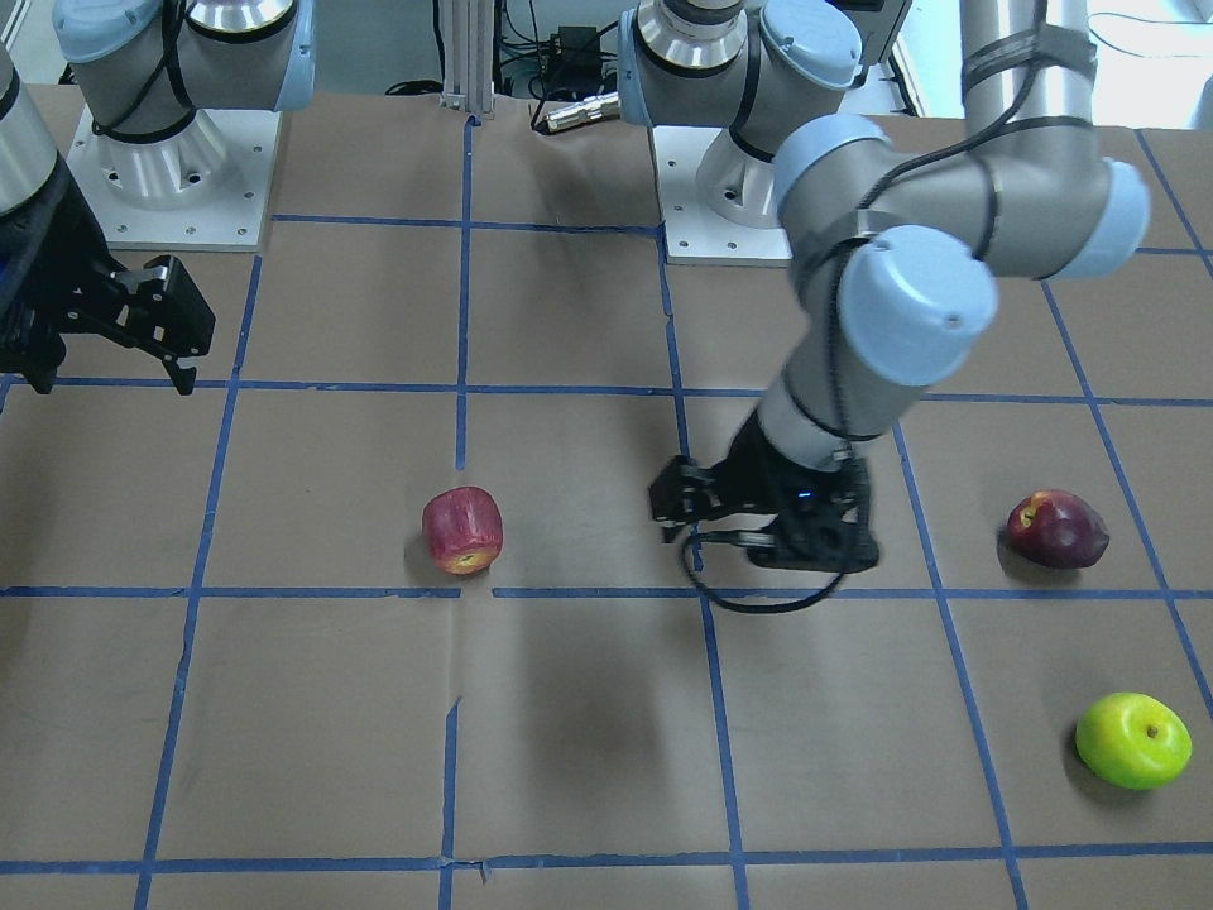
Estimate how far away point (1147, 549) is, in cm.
90.6
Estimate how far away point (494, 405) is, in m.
0.958
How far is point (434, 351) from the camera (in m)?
0.993
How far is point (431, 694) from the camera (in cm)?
80.4
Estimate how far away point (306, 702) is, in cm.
79.5
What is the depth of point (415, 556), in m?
0.864
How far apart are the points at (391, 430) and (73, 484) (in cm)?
32.4
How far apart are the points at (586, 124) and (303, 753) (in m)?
0.855
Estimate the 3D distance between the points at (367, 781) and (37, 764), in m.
0.283
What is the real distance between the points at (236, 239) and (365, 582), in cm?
47.2
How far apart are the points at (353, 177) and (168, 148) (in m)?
0.219
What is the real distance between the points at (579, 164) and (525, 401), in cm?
37.1
